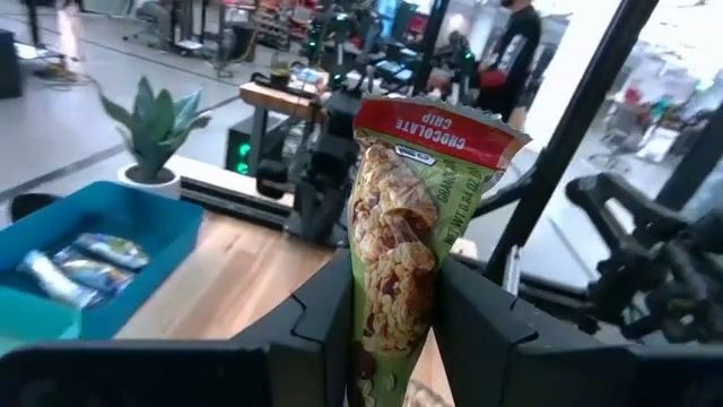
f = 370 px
direct distance the wrapper @ 389,328–pixel 428,165:
3.9 cm
estimated depth of the wrapper @ 389,328:
8.2 cm
far object pixel 381,155 vs pixel 170,138:
Pixel 170,138
farther from lens, pixel 464,389 or pixel 206,304:
Pixel 206,304
viewer distance to pixel 645,275:
70.0 cm
